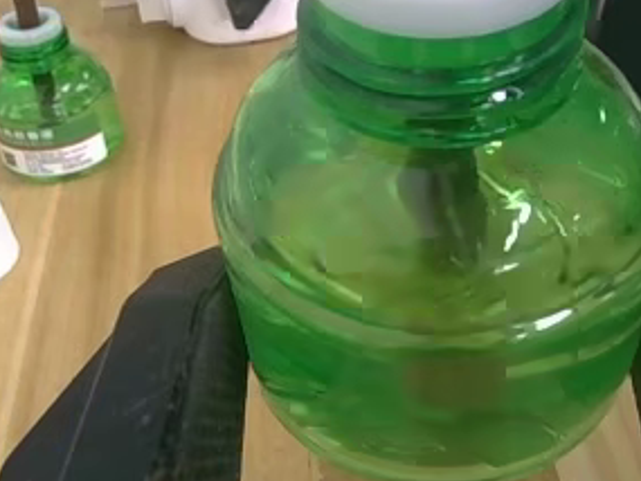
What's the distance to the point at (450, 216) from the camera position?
about 70 mm
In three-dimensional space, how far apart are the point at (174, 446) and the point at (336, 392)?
about 21 mm
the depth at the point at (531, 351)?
about 75 mm
